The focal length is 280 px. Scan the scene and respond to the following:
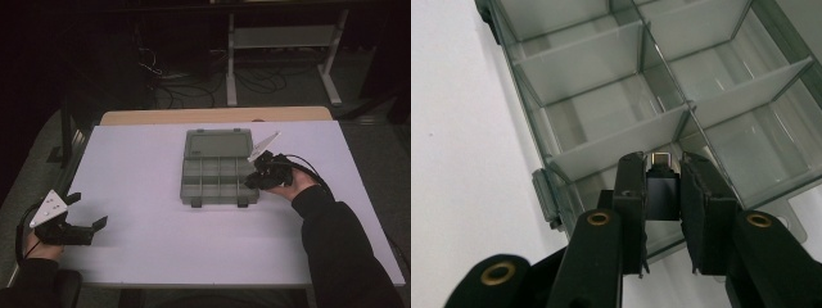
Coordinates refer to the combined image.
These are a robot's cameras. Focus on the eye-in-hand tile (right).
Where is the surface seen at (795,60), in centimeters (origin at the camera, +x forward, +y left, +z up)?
(13.4, -9.0, 4.7)

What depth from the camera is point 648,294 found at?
13.3cm

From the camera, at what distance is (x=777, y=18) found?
0.134 metres

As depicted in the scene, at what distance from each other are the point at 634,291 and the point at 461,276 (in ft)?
0.277

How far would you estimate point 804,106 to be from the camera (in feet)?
0.514

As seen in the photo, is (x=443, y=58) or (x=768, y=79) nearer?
(x=768, y=79)

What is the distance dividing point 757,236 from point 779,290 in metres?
0.015

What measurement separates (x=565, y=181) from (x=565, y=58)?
2.36 inches

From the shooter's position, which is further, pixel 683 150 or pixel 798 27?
pixel 798 27

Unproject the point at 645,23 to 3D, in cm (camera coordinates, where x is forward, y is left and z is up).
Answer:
(12.9, -1.4, 6.1)

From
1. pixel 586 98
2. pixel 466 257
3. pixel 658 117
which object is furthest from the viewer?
pixel 586 98

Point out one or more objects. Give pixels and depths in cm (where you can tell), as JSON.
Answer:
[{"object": "small dark block", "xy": [661, 193], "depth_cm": 9.1}, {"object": "organiser box", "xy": [695, 96]}]

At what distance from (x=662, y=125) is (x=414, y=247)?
13.6 cm

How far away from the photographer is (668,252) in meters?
0.084

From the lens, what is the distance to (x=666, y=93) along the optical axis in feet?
0.451

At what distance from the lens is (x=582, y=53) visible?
0.440 ft

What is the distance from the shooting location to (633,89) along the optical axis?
16.5 centimetres

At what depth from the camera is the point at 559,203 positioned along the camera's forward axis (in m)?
0.112
